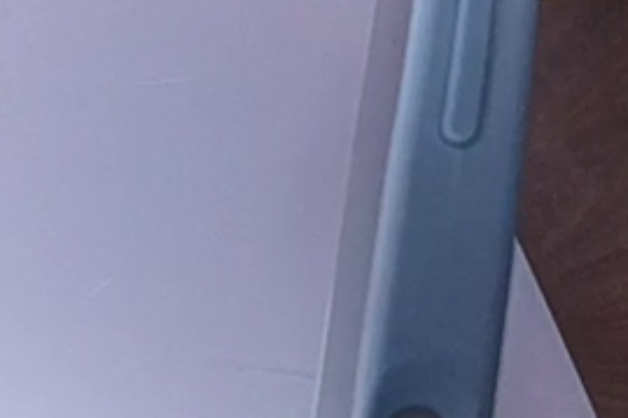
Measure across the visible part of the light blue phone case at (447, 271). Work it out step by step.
Real size ≈ 1.1 cm
Opposite edges: (374, 263), (508, 279)
Size in the image = √((508 − 374)² + (279 − 263)²) = 135 px
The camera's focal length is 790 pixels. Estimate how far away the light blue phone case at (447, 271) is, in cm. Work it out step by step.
Depth = focal length × real size ÷ size in the image = 790 × 1.1 ÷ 135 = 6.4 cm
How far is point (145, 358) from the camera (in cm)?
61.9
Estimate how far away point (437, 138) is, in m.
0.068
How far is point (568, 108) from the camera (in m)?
0.434
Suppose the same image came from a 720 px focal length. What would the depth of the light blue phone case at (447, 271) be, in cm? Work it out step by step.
Depth = focal length × real size ÷ size in the image = 720 × 1.1 ÷ 135 = 5.9 cm
